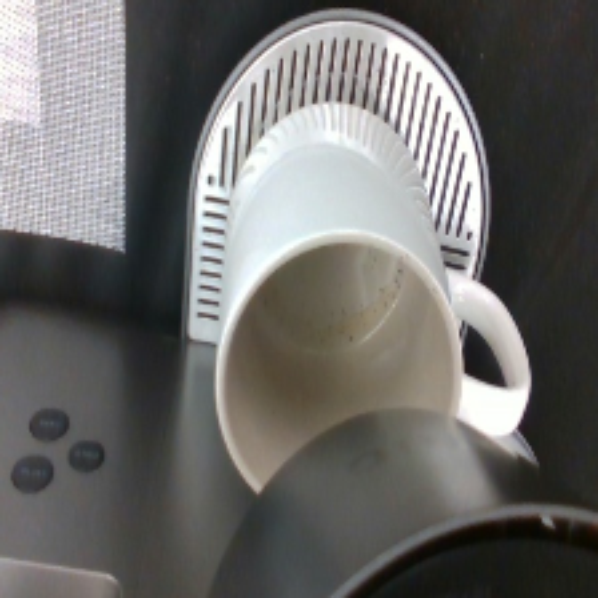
- the spot at pixel [190, 465] vs the spot at pixel [444, 329] farther: The spot at pixel [190, 465]
- foreground pick, the spot at pixel [436, 329] vs the spot at pixel [257, 33]: The spot at pixel [436, 329]
- the spot at pixel [559, 25] z-depth: 31.8cm
- real distance the spot at pixel [190, 465] to the spot at pixel [436, 329]: 11.5cm
- the spot at pixel [495, 345] depth (from camera): 30.5cm
- the spot at pixel [399, 62] camera distance: 29.9cm
